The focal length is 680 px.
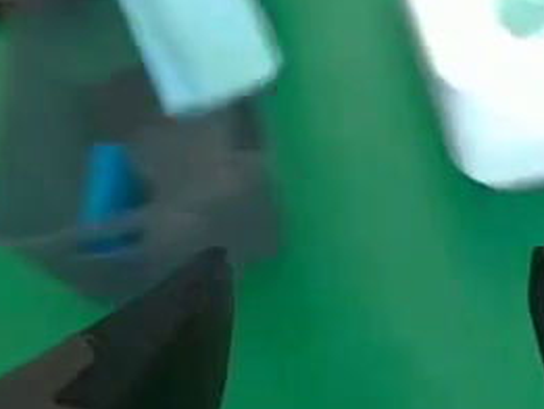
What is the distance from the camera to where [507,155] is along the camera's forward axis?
32.4cm

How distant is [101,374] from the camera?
67 millimetres

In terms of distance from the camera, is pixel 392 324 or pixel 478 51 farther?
pixel 478 51

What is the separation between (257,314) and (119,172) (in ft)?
0.39

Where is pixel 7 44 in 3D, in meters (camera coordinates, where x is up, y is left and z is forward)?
(0.089, 0.146, 0.376)

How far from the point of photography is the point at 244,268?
356mm

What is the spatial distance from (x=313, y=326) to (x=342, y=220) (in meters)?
0.06

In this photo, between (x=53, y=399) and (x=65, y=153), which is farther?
(x=65, y=153)

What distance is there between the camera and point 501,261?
0.33 m

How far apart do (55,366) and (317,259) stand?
28.8cm

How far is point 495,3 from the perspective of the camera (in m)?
0.41

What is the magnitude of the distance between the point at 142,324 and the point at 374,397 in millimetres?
249

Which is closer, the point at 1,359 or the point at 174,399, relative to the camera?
the point at 174,399

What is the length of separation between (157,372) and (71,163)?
0.37 meters

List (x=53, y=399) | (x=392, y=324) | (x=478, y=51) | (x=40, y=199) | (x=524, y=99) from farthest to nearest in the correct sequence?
(x=478, y=51)
(x=40, y=199)
(x=392, y=324)
(x=524, y=99)
(x=53, y=399)

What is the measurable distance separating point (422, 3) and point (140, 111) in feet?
0.63

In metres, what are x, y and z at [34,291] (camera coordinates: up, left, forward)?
(-0.047, 0.130, 0.383)

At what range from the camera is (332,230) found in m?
0.36

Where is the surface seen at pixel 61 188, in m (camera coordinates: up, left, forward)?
(0.009, 0.119, 0.392)

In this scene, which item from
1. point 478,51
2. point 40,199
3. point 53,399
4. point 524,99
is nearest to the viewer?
point 53,399

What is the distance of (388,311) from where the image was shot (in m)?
0.33

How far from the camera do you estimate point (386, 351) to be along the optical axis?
318mm

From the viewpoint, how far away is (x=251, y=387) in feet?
1.06
